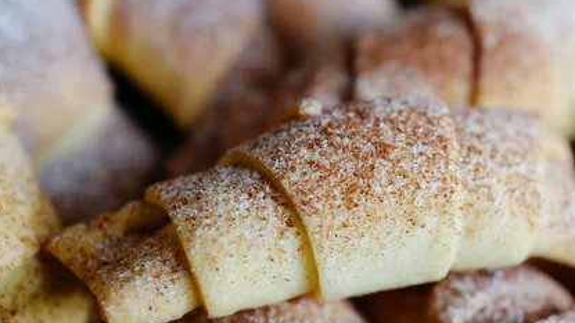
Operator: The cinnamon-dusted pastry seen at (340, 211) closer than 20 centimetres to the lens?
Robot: Yes.
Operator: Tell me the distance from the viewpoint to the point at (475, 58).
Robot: The depth is 18.8 centimetres.
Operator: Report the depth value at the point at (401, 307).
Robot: That's 17.3 centimetres.
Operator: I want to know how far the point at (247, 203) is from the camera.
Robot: That's 14.7 centimetres.
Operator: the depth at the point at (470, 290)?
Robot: 16.5 centimetres from the camera.
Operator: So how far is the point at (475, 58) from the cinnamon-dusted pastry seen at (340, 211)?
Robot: Best guess: 5.7 centimetres.
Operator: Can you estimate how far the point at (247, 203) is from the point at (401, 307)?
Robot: 3.9 centimetres
